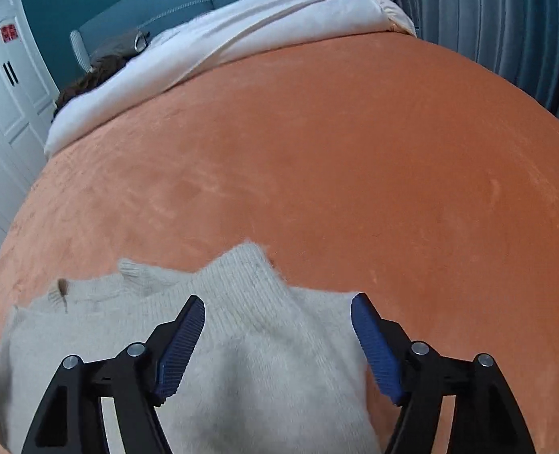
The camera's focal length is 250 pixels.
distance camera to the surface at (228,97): 47.4 centimetres.
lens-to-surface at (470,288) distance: 15.7 centimetres.
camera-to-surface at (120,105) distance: 64.3 centimetres.
